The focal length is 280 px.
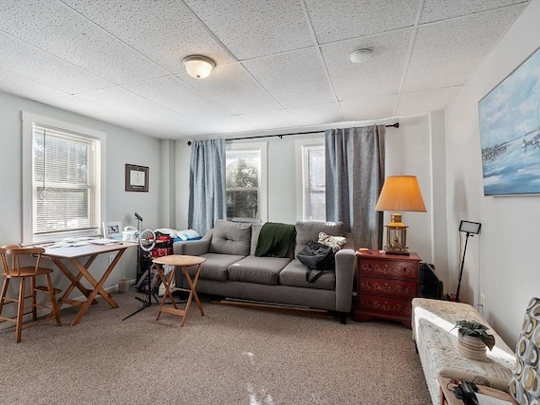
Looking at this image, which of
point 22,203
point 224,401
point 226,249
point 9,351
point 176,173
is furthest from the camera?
point 176,173

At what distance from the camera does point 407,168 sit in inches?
137

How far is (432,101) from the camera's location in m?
2.93

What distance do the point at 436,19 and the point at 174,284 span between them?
3592mm

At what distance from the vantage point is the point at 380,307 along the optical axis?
2.78 metres

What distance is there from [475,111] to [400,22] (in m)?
1.12

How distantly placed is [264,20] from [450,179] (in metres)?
2.57

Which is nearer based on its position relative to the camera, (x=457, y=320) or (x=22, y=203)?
(x=457, y=320)

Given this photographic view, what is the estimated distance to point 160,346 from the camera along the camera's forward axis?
7.59ft

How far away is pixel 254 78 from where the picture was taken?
7.91 ft

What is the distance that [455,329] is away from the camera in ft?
5.59

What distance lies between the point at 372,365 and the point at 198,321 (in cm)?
166

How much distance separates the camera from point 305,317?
2927mm

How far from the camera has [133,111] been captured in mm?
3278

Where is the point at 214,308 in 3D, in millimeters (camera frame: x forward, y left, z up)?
(3143, 629, -1197)

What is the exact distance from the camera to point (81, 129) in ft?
11.3

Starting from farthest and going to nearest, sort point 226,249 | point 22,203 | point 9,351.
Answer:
point 226,249
point 22,203
point 9,351

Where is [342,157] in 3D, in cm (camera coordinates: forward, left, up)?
(366, -95, 59)

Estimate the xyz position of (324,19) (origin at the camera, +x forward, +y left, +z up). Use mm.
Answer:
(1620, -316, 1069)

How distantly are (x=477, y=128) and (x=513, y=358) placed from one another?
168 centimetres

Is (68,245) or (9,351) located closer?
(9,351)

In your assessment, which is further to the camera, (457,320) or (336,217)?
(336,217)

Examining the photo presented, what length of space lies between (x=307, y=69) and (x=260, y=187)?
2.21 meters
